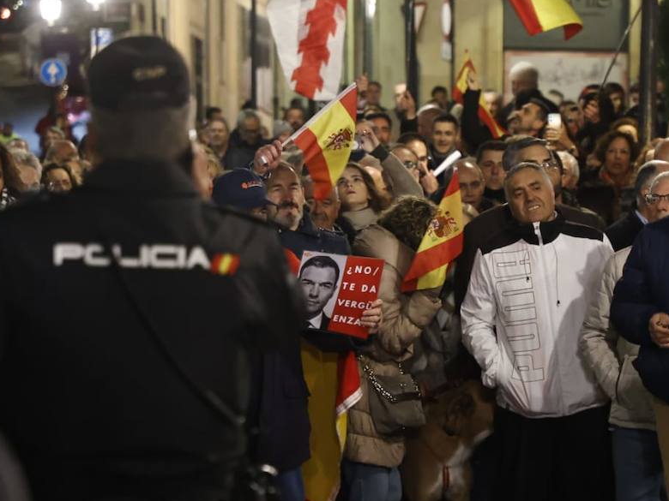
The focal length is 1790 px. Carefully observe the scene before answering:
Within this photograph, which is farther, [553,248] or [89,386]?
[553,248]

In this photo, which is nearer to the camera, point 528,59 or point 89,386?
point 89,386

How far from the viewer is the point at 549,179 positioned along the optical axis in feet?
29.7

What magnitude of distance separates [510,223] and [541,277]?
0.36m

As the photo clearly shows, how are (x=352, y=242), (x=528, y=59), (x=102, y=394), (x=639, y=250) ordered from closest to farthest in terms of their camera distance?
(x=102, y=394), (x=639, y=250), (x=352, y=242), (x=528, y=59)

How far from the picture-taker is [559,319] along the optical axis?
8.82 m

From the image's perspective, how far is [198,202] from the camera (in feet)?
13.0

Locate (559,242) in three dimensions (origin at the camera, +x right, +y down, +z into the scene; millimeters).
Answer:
(1119, -39, 8878)

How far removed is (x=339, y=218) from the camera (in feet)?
32.6

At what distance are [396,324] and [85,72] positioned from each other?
14.3 ft

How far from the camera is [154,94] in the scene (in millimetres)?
3997

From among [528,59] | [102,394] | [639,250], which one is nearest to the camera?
[102,394]

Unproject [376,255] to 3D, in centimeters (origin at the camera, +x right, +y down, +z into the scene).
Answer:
(21, 3, 897)

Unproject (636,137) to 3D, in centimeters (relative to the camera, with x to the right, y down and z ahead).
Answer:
(234, -88, 1384)

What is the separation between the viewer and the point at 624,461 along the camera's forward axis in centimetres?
855

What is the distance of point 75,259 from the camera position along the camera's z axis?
377 cm

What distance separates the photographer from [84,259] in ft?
12.4

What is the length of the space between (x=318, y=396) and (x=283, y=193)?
100cm

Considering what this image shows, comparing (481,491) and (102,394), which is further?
(481,491)

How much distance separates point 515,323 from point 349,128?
160 cm

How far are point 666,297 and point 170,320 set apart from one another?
14.1 ft

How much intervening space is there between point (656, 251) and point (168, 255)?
429cm

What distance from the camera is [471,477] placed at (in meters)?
9.43
